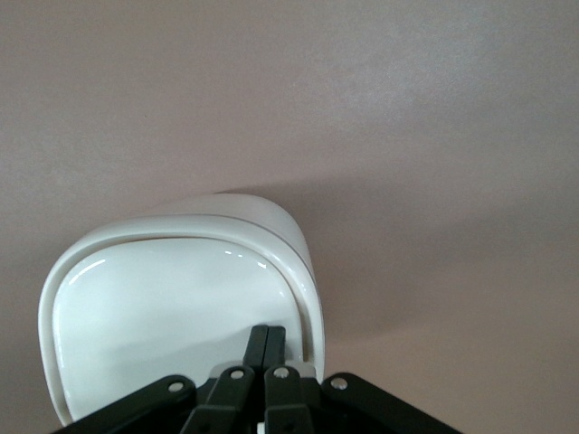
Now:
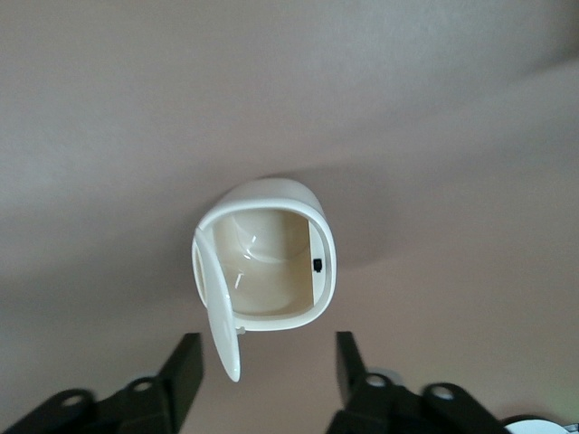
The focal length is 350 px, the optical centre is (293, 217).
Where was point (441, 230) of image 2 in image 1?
[490, 291]
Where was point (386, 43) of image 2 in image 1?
out of view
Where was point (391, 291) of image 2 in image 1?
[409, 382]
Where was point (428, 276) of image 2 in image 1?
[467, 361]
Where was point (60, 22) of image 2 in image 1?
out of view
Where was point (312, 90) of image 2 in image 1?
[300, 65]
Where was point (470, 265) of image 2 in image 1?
[533, 348]
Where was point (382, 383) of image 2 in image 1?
on the gripper
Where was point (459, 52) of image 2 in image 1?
[528, 18]
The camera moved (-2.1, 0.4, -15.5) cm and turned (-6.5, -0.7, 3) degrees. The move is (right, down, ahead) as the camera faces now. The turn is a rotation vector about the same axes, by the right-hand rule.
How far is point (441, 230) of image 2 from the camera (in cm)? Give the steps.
Match in image 1: (490, 291)
Lens distortion: small
With the camera's turn undone = (490, 291) rotated by (6.5, 0.7, -3) degrees = (495, 240)
Disparity in x = 495 − 441 = 54 px
Pixels from centre = 495 − 293 = 202 px
Depth = (focal length × move right − pixels from centre × move ahead) / disparity = (350 × (-2.1) − 202 × (-15.5)) / 54 = (-735 − (-3131)) / 54 = 2396 / 54 = 44.4 cm
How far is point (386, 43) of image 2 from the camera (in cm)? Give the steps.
Match in image 1: out of view, so can't triangulate
Estimated depth ≈ 38.1 cm
